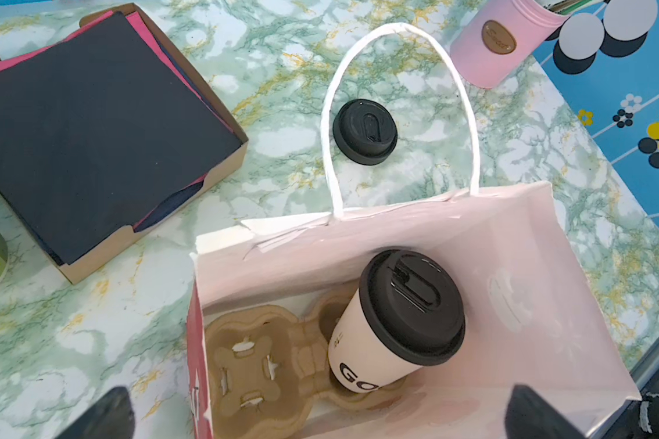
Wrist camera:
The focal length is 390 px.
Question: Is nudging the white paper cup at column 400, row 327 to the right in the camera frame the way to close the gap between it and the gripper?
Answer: no

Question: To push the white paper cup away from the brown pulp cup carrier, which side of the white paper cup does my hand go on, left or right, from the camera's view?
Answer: left

